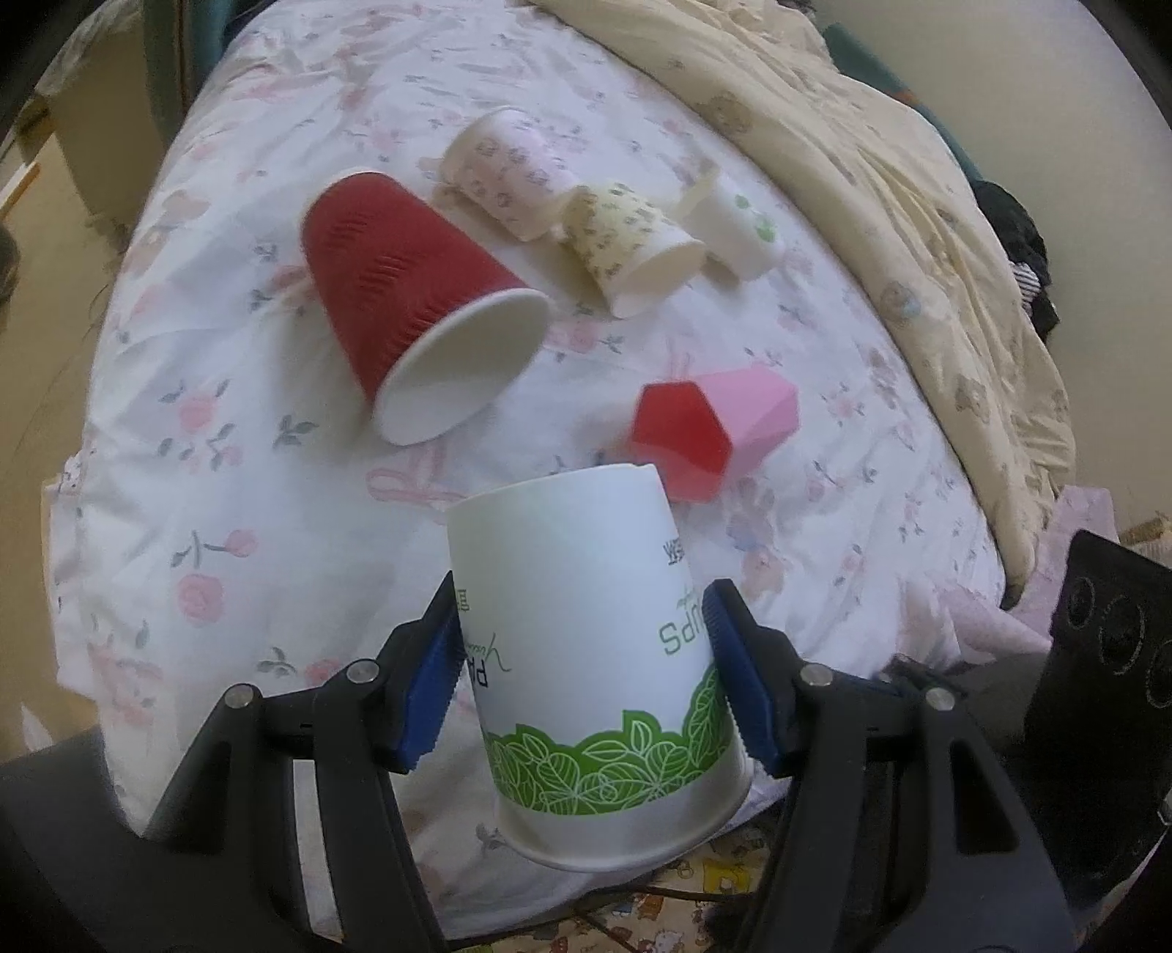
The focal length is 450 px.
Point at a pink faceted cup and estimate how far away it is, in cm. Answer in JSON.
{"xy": [704, 426], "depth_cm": 20.8}
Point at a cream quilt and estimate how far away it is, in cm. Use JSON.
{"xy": [916, 221], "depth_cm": 47.0}
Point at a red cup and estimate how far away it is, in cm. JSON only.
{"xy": [411, 301], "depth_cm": 13.9}
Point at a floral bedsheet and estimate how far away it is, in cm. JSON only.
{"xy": [220, 455], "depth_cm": 14.9}
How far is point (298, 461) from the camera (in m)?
0.170
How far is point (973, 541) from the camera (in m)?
0.372
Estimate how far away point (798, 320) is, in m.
0.355
